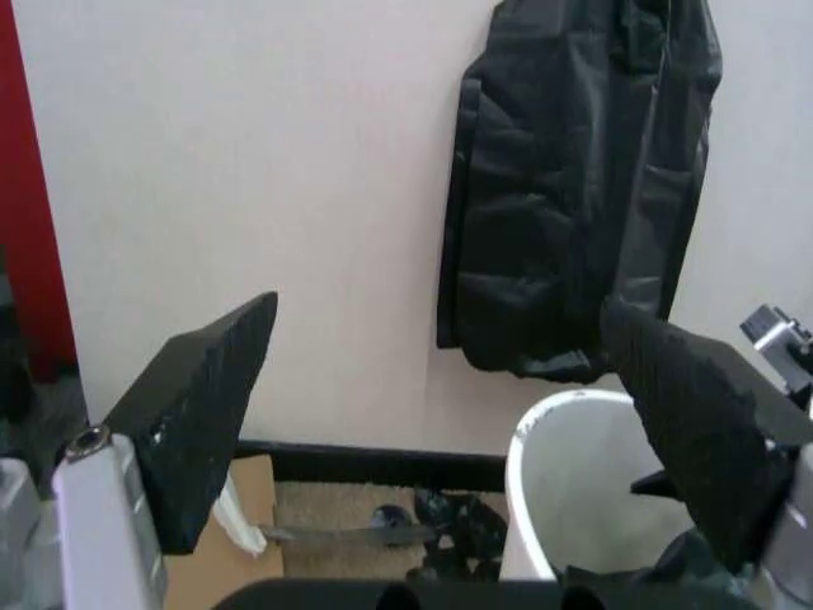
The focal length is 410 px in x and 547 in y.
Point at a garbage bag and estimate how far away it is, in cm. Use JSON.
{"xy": [586, 107], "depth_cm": 41.9}
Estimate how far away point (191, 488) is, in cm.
8.1
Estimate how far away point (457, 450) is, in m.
0.636
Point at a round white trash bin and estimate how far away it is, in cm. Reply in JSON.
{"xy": [579, 447], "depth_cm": 39.9}
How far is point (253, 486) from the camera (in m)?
0.529
